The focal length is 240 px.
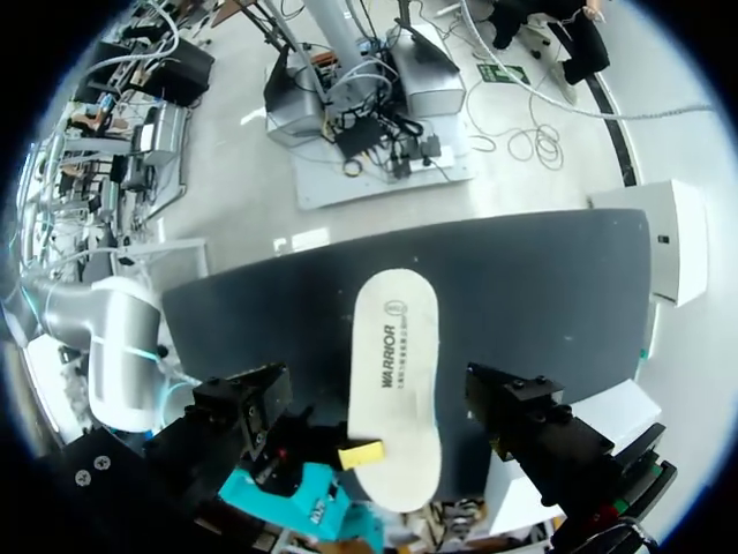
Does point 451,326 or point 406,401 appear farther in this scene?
point 451,326

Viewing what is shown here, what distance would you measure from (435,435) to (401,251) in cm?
24.5

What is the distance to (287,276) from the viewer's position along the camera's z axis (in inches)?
15.19

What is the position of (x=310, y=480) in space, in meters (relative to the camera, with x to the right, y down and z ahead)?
(-0.137, 0.423, 0.383)

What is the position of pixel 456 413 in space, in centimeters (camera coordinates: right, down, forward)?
(14.7, 23.6, 37.9)

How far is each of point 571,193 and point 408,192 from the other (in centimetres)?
85.5

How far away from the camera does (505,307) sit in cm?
33.1

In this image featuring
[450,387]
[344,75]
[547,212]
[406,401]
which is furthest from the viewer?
[344,75]

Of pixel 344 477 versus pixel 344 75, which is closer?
pixel 344 477

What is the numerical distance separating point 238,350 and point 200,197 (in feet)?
4.351

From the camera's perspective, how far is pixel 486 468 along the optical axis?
0.393 meters

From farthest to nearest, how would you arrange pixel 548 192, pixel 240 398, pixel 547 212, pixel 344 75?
1. pixel 548 192
2. pixel 344 75
3. pixel 547 212
4. pixel 240 398

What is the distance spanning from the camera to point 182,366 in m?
0.513

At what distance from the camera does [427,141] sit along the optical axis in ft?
2.788

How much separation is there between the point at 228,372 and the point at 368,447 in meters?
0.444

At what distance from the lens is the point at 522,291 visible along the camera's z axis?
12.64 inches

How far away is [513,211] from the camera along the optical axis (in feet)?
3.110

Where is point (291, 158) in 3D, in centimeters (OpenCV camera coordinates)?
(-39.0, -58.1, 98.7)

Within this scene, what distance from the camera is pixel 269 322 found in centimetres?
41.1

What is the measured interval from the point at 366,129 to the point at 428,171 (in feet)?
1.037

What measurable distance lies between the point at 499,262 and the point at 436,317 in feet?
0.674

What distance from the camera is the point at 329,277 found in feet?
1.221

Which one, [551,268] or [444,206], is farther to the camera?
[444,206]
